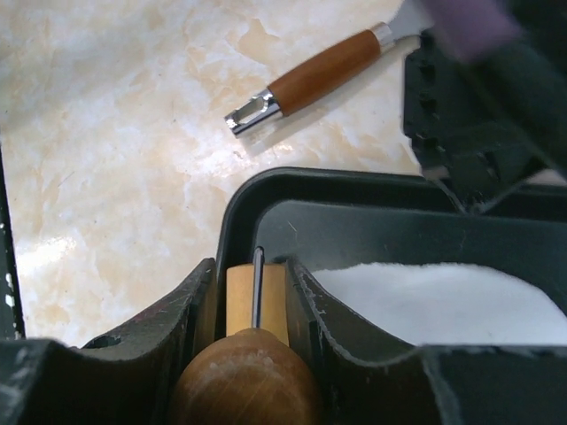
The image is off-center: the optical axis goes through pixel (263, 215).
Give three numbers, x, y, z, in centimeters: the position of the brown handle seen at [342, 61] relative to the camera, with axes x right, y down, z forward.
[5.2, -10.1, 25.0]

